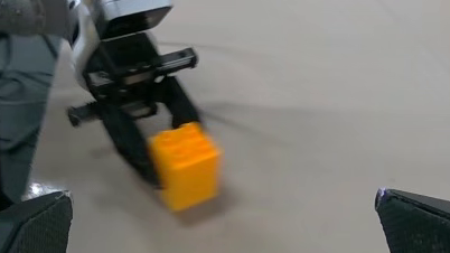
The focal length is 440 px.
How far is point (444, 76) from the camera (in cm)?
41.7
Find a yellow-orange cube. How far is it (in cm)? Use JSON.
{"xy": [185, 153], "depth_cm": 26.8}
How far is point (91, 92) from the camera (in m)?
0.296
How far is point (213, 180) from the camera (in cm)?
28.5
